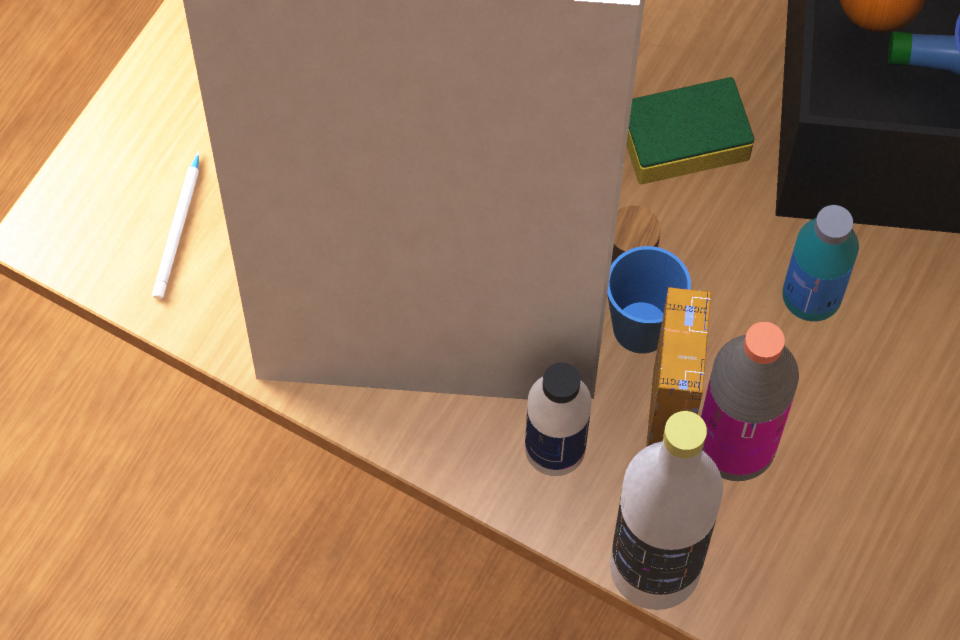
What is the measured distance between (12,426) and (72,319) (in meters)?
0.144

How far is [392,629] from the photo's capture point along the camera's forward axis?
2624mm

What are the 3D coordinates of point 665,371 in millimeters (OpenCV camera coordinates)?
(146, 41, 1917)

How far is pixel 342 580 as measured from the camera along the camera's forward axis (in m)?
2.647

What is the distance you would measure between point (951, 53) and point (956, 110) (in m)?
0.056

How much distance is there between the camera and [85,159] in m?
2.180

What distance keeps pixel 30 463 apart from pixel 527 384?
0.847 m

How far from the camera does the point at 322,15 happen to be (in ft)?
5.061

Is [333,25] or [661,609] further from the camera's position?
[661,609]

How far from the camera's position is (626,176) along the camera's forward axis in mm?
2176

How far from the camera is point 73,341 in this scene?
276.3 centimetres

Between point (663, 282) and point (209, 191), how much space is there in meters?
0.415

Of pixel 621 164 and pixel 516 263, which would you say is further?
pixel 516 263

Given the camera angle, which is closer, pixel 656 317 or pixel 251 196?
pixel 251 196

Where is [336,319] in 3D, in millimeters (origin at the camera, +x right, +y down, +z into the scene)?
(-116, 0, 1965)

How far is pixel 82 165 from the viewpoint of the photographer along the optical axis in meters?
2.177

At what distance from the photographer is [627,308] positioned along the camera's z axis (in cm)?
211.8

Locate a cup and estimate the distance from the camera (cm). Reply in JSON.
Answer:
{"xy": [642, 294], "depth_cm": 210.9}
